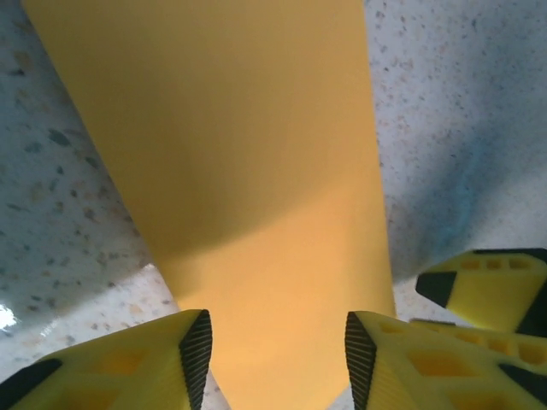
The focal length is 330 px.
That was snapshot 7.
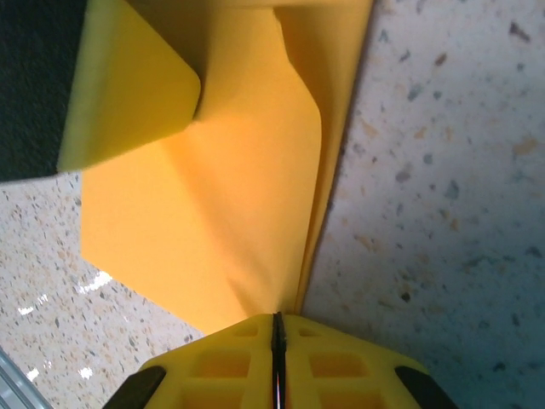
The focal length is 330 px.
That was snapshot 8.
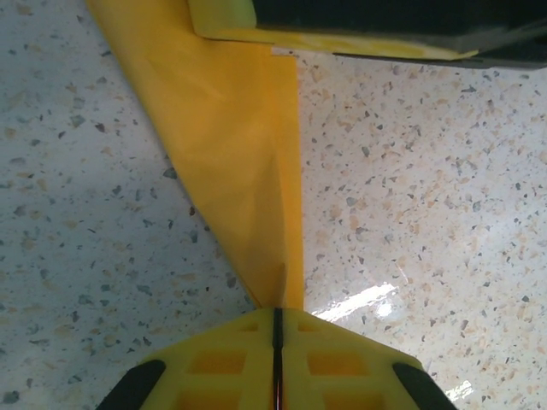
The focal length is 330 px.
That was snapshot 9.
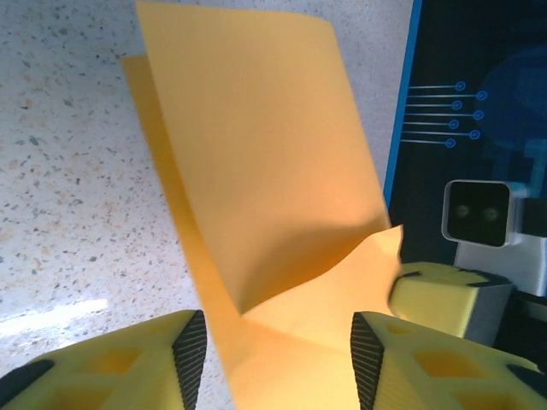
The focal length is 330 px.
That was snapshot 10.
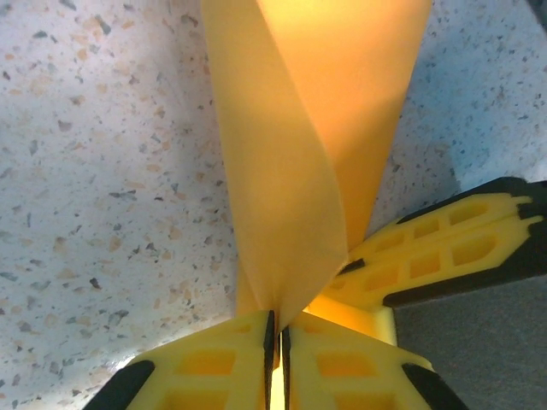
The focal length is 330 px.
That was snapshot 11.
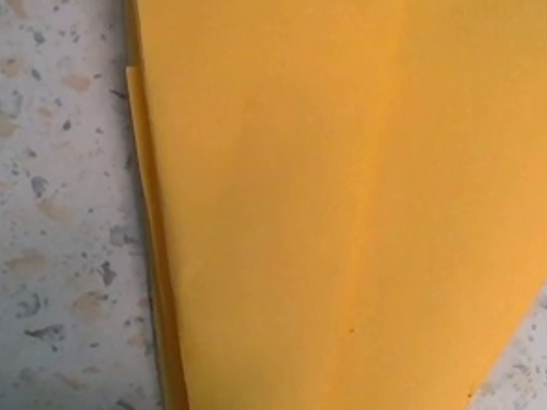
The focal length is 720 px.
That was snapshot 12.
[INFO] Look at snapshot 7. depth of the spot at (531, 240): 33.3cm
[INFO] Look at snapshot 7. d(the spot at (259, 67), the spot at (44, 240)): 8.1cm
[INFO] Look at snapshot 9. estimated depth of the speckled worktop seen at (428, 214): 10.7cm
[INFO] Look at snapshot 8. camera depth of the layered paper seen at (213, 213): 9.8cm
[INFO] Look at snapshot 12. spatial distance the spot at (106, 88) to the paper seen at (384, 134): 4.0cm
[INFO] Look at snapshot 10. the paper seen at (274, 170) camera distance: 13.2cm
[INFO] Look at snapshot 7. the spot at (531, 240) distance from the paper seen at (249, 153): 35.0cm
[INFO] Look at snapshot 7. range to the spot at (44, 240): 8.8cm
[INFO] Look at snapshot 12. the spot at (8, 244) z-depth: 8.6cm
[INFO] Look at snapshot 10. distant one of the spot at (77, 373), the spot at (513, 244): the spot at (513, 244)
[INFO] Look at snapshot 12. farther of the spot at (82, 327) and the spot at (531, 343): the spot at (531, 343)
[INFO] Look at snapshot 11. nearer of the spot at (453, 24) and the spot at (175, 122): the spot at (175, 122)
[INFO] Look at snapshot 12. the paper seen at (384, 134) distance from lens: 10.7cm
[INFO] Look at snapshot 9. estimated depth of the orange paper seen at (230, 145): 9.0cm
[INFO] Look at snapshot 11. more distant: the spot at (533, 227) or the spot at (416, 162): the spot at (416, 162)
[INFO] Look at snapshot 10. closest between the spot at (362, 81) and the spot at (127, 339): the spot at (127, 339)
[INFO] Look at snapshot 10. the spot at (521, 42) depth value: 58.3cm
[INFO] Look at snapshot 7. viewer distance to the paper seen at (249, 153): 11.5cm
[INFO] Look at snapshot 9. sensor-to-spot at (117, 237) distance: 8.8cm
